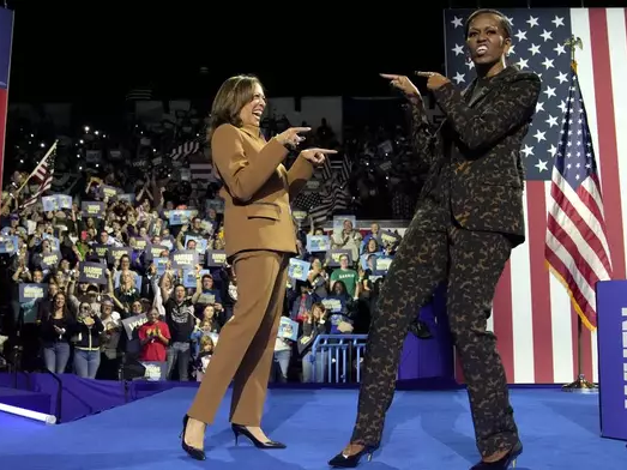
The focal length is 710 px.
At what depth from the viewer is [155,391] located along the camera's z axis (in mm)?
5824

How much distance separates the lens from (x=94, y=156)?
11.9m

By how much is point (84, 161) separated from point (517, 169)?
10942 millimetres

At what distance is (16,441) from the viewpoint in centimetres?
251

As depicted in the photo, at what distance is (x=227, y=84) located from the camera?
8.77ft

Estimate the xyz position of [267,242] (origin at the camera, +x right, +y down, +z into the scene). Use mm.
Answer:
(-156, 27, 2448)

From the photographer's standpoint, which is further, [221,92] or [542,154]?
[542,154]

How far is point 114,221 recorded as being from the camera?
29.2ft

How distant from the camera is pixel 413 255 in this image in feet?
7.07

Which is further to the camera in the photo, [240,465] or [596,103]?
[596,103]

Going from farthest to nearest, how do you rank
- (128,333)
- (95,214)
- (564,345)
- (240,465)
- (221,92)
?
1. (95,214)
2. (128,333)
3. (564,345)
4. (221,92)
5. (240,465)

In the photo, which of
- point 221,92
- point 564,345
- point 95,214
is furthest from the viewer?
point 95,214

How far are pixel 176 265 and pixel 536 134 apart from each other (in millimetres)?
4029

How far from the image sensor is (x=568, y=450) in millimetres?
2433

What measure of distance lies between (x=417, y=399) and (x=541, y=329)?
193 centimetres

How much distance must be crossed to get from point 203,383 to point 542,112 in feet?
14.5

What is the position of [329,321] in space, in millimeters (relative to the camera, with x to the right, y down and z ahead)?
(151, 843, 6944)

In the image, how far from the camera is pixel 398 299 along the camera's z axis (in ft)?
7.04

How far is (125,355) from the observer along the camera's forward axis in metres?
6.71

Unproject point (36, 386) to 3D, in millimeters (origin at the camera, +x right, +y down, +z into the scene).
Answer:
(-2411, 1320, 6162)

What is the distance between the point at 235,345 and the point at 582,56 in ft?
15.6

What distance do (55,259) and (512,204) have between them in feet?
21.9

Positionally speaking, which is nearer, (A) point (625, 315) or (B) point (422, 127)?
(B) point (422, 127)
